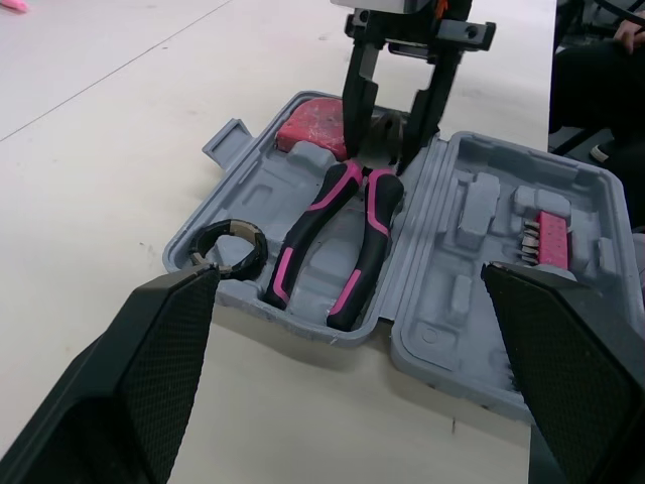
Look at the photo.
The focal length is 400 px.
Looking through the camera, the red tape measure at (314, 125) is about 11.6 in away.
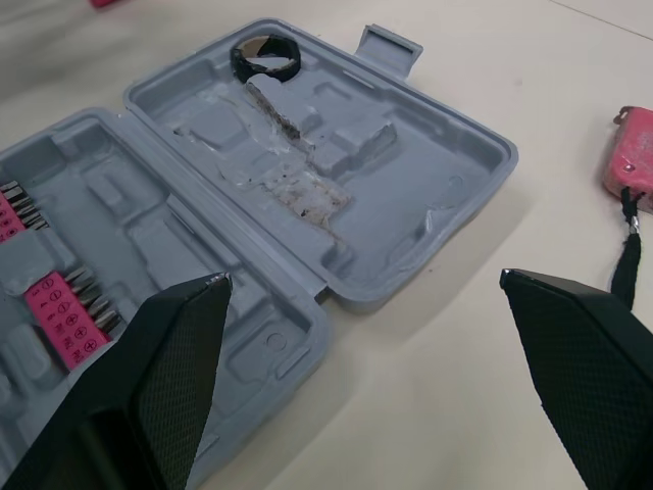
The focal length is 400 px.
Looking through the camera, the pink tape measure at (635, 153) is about 8.0 in away.
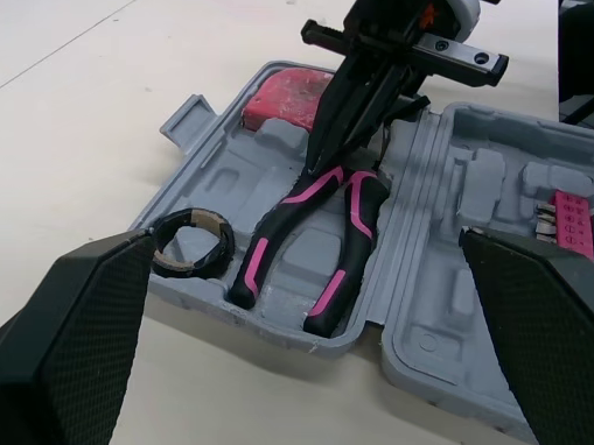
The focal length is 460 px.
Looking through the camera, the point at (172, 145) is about 11.7 in away.
